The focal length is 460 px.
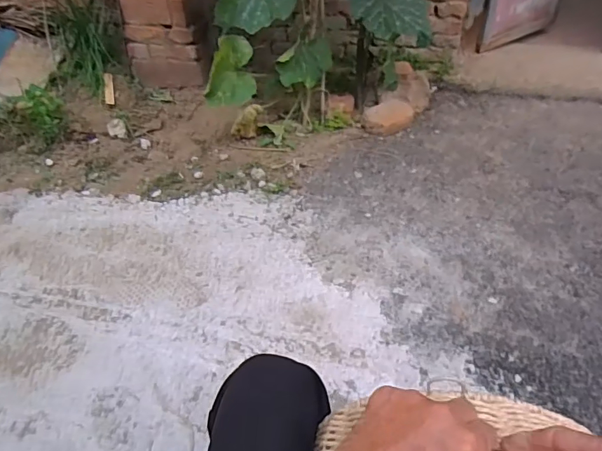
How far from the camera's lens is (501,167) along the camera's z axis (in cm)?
164.5

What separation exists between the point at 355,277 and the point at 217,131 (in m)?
0.956

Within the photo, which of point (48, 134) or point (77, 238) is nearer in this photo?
point (77, 238)

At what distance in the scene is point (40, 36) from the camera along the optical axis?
2.366 metres

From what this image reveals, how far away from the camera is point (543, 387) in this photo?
997mm

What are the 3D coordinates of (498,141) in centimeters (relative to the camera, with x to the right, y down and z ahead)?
(74.7, -31.9, 177.5)

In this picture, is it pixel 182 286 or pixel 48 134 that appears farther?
pixel 48 134

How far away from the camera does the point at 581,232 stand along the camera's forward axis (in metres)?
1.384

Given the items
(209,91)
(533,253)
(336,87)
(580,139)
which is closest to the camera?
(533,253)

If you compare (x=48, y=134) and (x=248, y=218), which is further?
(x=48, y=134)

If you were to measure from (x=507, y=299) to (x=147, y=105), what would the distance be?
1693 millimetres

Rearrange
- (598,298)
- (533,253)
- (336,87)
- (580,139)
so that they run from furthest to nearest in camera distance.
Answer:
(336,87), (580,139), (533,253), (598,298)

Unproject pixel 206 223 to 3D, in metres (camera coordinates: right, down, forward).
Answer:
(-0.294, -0.007, 1.432)

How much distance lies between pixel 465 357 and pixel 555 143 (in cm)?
110.8

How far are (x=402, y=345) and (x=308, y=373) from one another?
638mm

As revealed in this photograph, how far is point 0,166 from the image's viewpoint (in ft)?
5.791

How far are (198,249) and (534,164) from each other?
1.203 meters

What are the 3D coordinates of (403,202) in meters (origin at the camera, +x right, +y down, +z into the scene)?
(0.326, -0.072, 1.487)

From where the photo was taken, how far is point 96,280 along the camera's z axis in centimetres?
125.5

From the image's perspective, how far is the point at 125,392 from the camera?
98.4 centimetres

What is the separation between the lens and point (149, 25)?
2057mm

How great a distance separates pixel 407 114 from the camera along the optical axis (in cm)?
183.3

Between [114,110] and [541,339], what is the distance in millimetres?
1917
